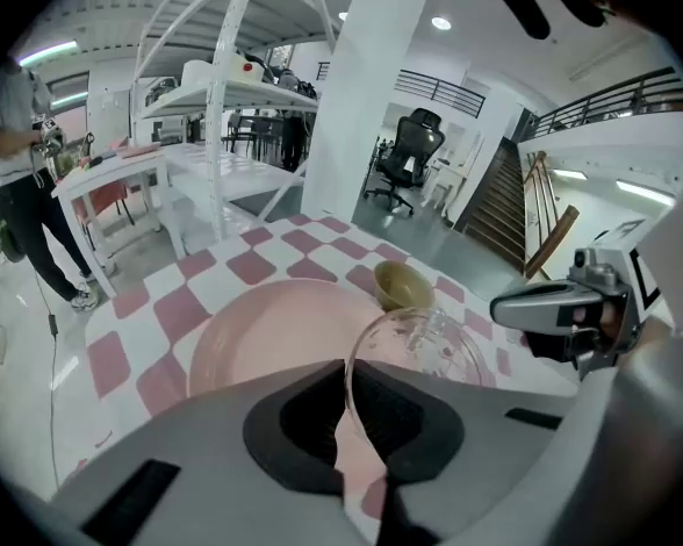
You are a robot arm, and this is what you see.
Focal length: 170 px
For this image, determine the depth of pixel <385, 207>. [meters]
About 2.09 meters.
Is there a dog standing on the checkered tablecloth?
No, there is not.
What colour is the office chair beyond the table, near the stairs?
The office chair is black.
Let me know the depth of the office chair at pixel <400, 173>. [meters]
About 1.68 meters.
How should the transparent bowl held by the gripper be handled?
Grip the rim gently and keep it steady.
